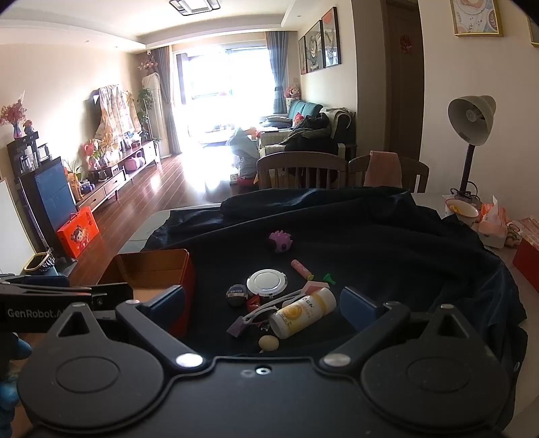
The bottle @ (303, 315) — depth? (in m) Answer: Around 0.367 m
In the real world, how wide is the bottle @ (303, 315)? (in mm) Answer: Around 45 mm
